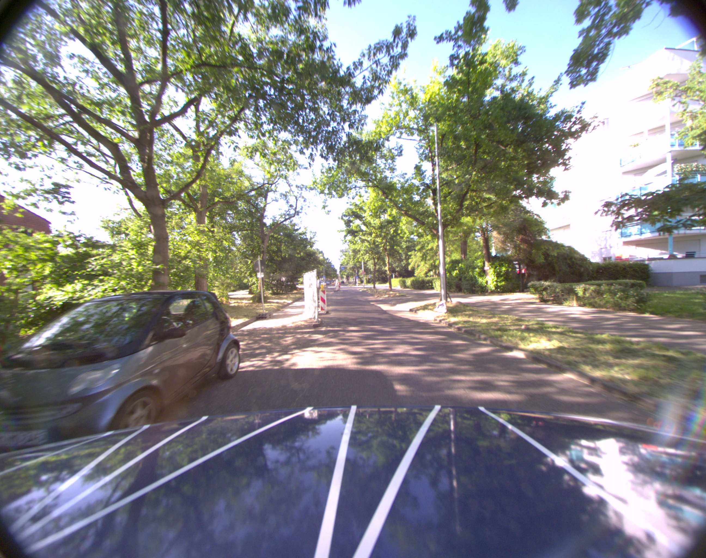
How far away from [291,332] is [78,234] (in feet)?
21.3

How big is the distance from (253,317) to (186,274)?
376 cm

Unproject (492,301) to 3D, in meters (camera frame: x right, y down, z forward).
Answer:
(8.16, 1.18, 14.60)

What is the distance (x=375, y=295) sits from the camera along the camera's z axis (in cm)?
2612

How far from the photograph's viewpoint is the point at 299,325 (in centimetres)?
964

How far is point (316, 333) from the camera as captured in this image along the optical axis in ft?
27.0

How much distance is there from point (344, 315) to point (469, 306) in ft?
22.3

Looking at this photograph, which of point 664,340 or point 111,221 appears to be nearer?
point 664,340

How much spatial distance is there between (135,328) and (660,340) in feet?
34.9

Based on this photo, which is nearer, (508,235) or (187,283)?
(187,283)

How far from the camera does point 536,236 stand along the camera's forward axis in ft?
51.3

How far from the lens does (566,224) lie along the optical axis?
2630 cm

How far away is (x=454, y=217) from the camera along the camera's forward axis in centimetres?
1054

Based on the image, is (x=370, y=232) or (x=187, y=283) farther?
(x=370, y=232)

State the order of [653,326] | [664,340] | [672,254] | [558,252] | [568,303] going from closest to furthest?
1. [664,340]
2. [653,326]
3. [568,303]
4. [558,252]
5. [672,254]

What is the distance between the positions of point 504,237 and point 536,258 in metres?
3.17

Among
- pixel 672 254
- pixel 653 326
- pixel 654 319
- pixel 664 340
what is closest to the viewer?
pixel 664 340

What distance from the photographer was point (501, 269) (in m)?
17.1

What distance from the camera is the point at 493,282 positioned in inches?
679

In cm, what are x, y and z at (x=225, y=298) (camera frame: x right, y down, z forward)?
(-851, 111, 1633)

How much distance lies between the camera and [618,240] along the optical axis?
1988 centimetres

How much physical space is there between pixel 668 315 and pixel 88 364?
14254 millimetres

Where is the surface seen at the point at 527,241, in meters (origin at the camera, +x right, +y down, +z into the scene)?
(11.28, -2.65, 16.20)
